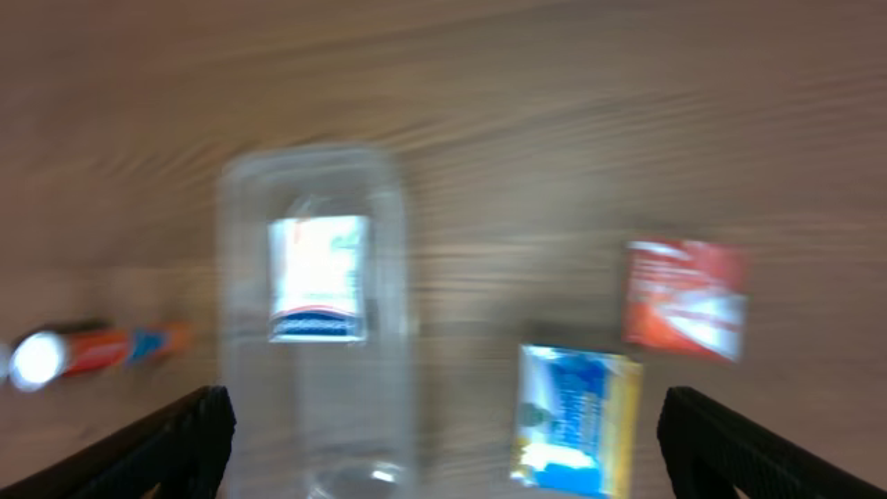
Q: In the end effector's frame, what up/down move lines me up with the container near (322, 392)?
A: down: 23.1 cm
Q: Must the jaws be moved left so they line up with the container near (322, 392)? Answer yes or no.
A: yes
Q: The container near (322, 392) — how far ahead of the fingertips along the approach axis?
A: 25.8 cm
